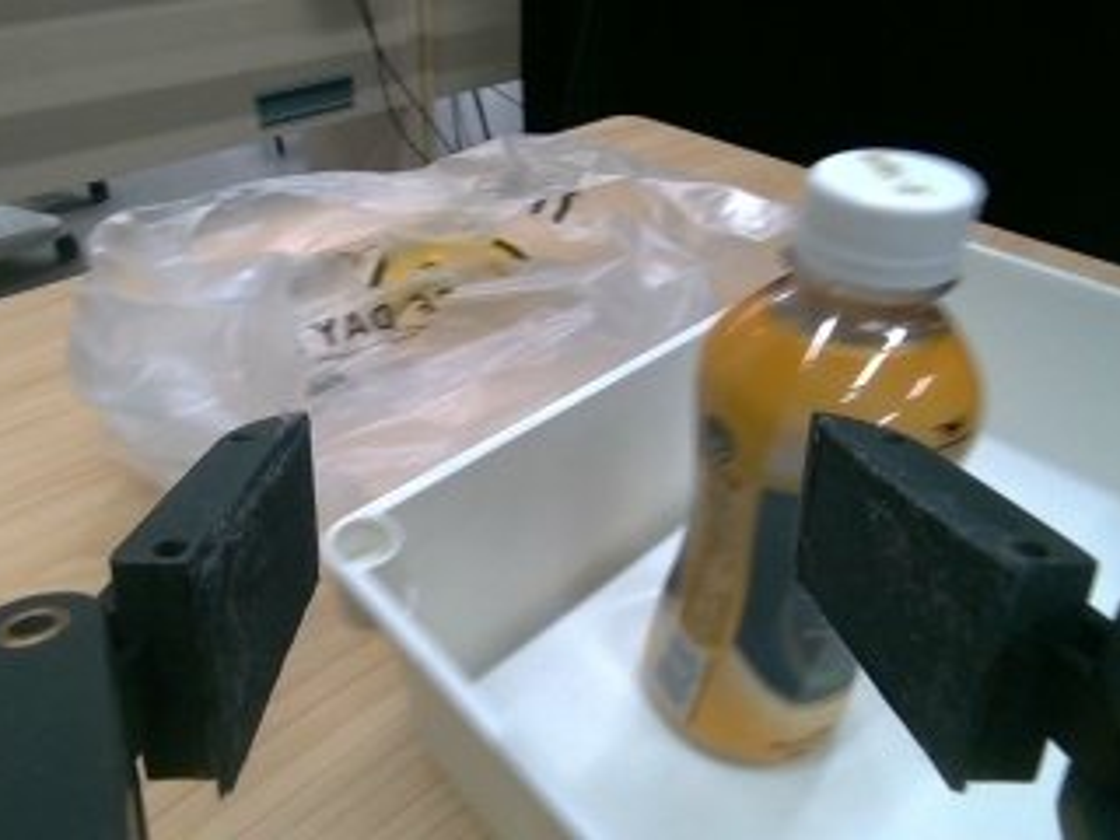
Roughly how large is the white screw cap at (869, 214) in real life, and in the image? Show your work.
Actual span ~ 2.7 cm
Edges: (807, 200), (963, 237)
Apparent span = sqrt((963 - 807)**2 + (237 - 200)**2) = 160 px
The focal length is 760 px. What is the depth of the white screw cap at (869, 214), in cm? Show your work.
Depth = focal length * actual span / apparent span = 760 * 2.7 / 160 = 12.8 cm
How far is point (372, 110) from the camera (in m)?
1.604
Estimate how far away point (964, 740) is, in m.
0.072
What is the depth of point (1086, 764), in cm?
6.3
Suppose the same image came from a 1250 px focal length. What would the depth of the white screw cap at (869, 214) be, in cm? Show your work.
Depth = focal length * actual span / apparent span = 1250 * 2.7 / 160 = 21.1 cm
